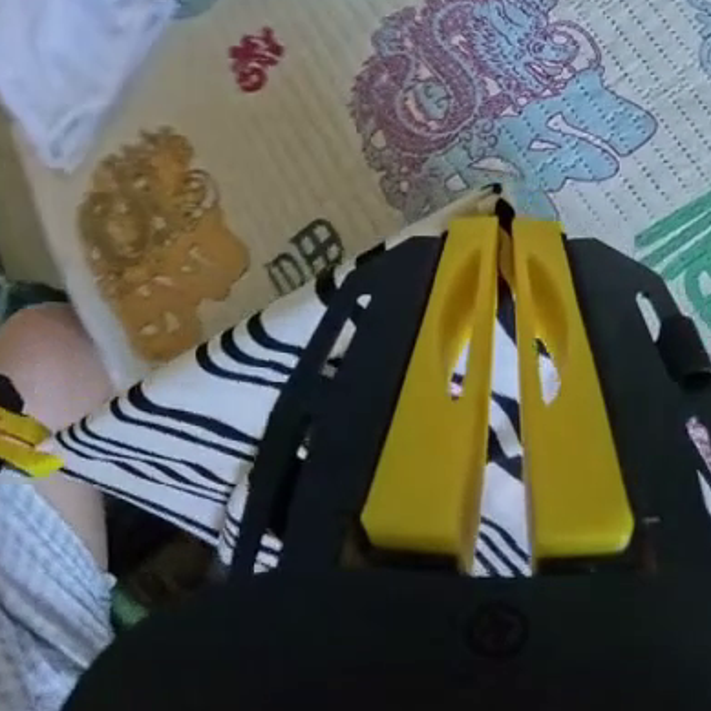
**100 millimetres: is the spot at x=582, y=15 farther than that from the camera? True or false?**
True.

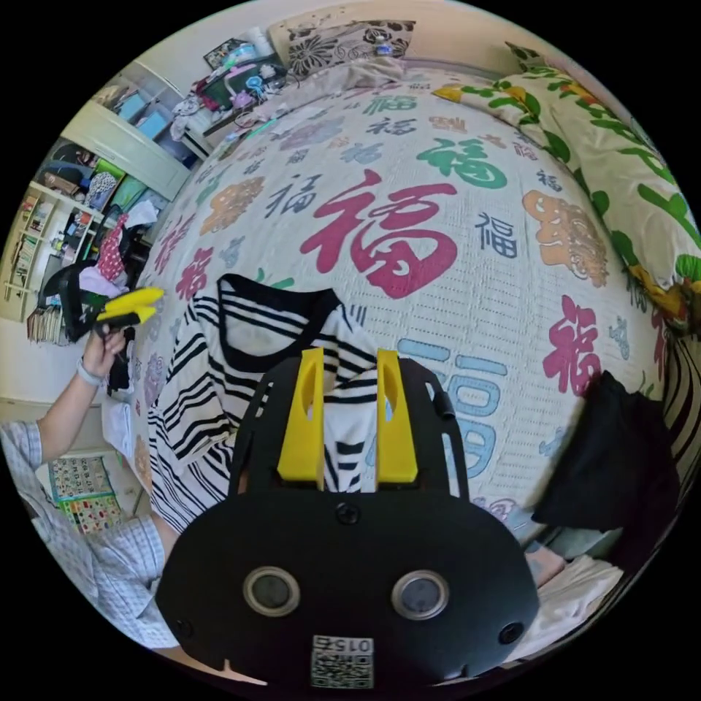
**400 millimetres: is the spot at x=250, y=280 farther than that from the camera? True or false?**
False.

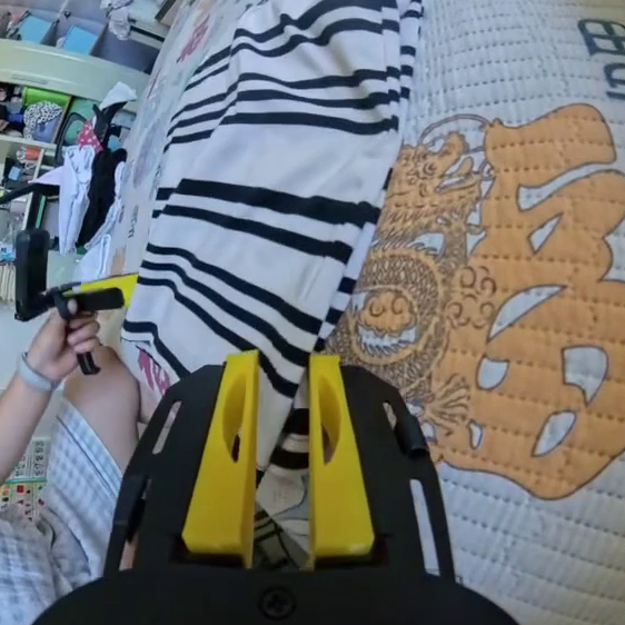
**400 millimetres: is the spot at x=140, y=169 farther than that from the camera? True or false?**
True.

